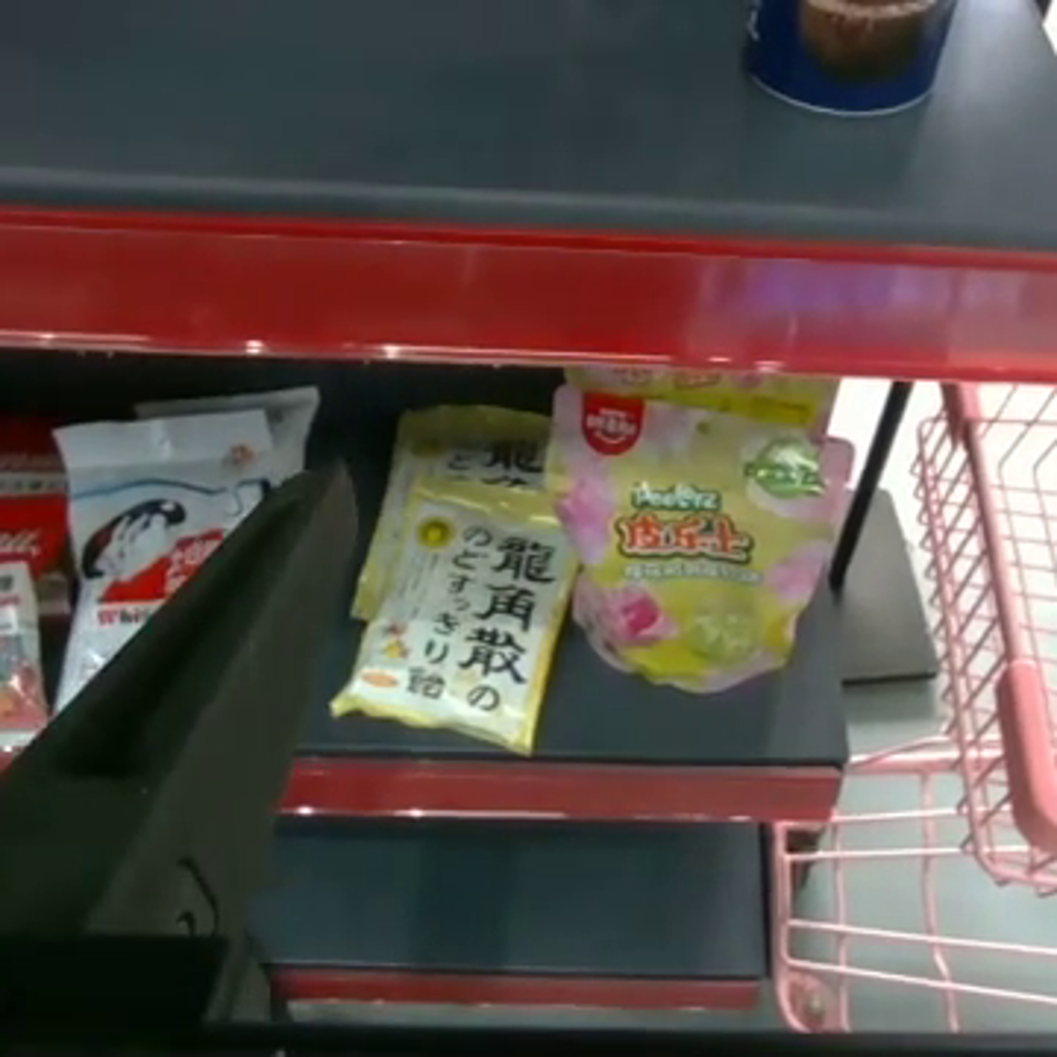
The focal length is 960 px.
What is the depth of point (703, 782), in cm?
63.6
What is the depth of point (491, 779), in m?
0.63
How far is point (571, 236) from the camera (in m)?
0.28
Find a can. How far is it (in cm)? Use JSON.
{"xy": [838, 54], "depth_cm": 29.7}
